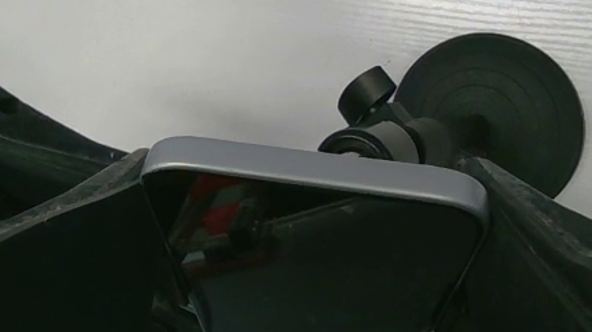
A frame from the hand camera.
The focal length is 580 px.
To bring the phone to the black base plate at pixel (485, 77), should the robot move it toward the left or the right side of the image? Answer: right
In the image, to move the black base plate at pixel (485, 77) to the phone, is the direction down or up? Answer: down
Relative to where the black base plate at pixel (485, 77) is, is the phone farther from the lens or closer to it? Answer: closer
